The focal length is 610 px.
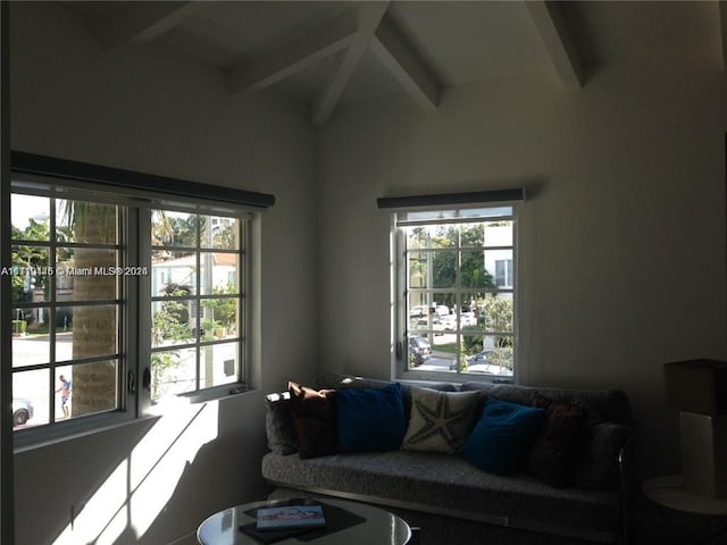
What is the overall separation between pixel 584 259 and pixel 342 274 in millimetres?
1643

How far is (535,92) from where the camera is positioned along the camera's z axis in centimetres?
378

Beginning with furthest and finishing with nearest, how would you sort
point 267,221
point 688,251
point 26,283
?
point 267,221 > point 688,251 > point 26,283

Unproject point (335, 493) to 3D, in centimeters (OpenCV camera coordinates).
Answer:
(-15, 122, 339)

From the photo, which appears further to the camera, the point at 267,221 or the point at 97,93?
the point at 267,221

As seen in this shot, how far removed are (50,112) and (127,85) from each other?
477 mm

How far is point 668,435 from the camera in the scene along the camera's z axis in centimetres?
338

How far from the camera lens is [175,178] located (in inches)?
131

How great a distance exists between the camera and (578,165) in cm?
366

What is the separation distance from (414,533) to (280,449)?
1282 mm

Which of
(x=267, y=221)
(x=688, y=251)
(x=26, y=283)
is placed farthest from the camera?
(x=267, y=221)

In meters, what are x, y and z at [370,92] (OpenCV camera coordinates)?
(0.05, -1.24, 4.22)

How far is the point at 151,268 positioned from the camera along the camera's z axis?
3266 mm

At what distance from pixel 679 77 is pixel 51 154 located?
3249mm

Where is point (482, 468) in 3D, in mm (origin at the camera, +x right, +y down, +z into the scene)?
(619, 1022, 3207)

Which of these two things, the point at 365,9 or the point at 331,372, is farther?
the point at 331,372

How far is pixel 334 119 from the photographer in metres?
4.44

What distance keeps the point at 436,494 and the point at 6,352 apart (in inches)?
109

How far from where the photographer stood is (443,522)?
3145mm

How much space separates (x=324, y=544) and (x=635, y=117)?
2.82 m

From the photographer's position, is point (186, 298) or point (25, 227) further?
point (186, 298)

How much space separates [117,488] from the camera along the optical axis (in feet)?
9.82

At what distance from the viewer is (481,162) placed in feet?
12.9
